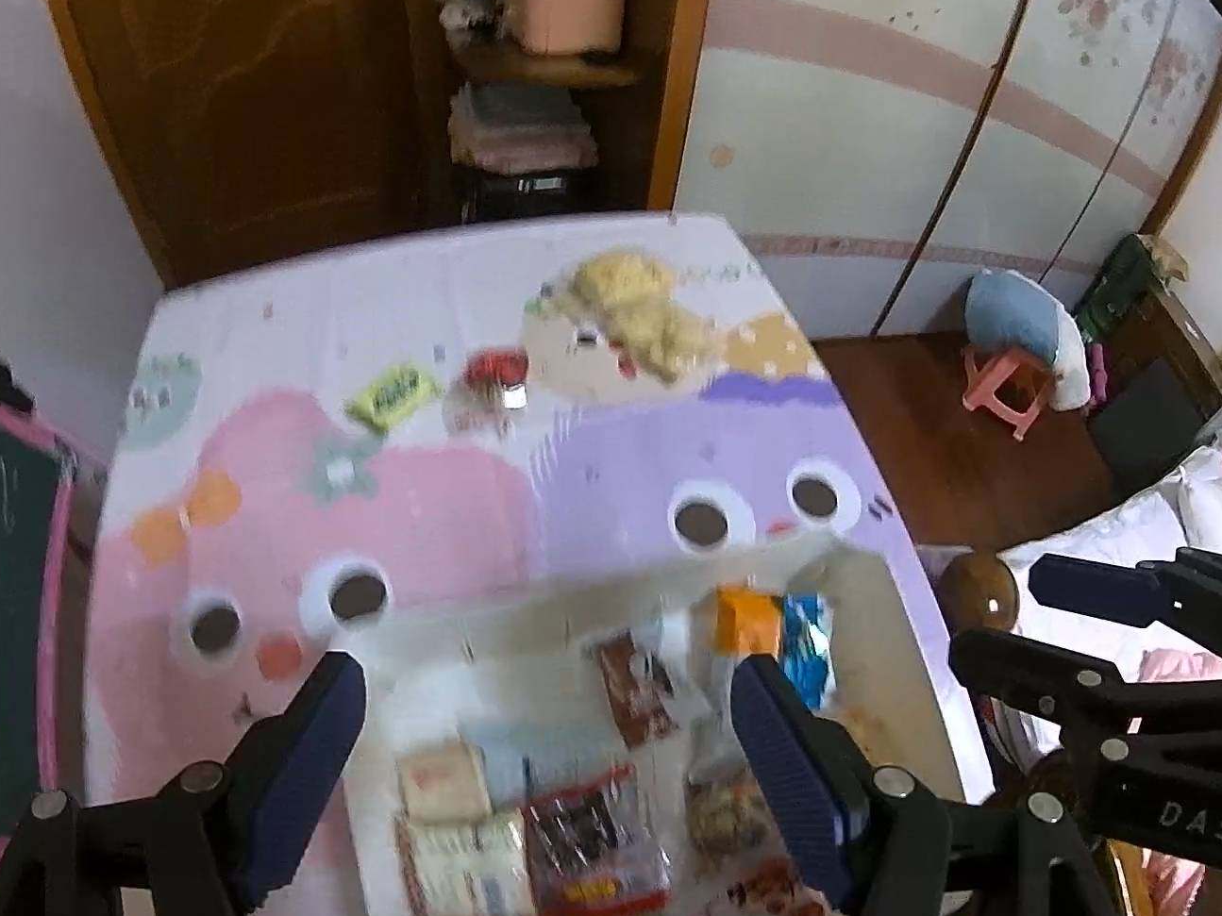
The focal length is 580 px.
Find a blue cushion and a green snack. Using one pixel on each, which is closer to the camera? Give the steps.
Blue cushion: pixel (1008, 308), depth ≈ 109.2 cm
Green snack: pixel (405, 389), depth ≈ 44.2 cm
Compare the depths: 44.2 < 109.2
Answer: green snack
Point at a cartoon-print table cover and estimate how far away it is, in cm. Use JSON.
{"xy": [248, 499], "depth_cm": 40.9}
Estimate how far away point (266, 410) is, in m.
0.45
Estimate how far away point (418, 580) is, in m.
0.38
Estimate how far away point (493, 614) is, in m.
0.30
